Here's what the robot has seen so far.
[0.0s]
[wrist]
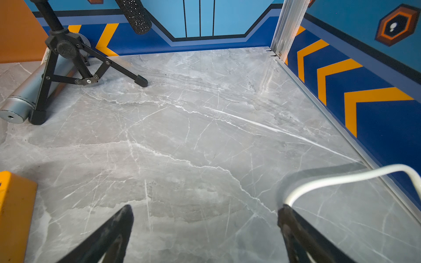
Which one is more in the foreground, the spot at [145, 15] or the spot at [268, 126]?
The spot at [268, 126]
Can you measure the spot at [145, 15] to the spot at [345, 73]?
Roughly 40.0 cm
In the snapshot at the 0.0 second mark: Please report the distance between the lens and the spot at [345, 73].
Roughly 28.3 cm
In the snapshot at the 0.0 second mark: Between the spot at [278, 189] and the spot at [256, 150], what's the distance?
Roughly 5.3 cm
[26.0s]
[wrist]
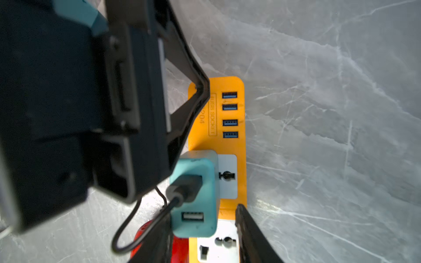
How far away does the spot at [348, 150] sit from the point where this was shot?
Roughly 13.6 cm
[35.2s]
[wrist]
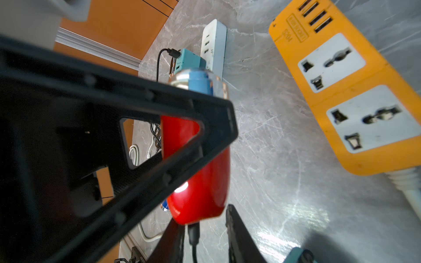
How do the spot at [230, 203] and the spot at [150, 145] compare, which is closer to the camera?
The spot at [230, 203]
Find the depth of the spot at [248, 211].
Roughly 19.1 cm
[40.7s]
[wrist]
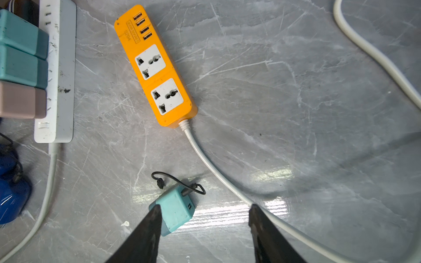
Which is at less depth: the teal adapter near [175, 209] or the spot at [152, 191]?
The teal adapter near [175, 209]
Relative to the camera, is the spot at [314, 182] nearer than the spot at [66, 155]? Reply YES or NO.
YES
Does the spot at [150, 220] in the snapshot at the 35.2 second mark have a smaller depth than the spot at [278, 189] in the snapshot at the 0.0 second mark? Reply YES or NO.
NO
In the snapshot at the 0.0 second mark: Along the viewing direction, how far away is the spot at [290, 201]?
Roughly 16.2 cm
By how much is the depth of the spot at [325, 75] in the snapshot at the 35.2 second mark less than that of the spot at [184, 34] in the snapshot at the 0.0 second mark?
27.0 cm
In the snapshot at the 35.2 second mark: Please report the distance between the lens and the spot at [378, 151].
Roughly 9.3 cm
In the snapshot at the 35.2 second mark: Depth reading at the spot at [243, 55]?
Roughly 23.0 cm
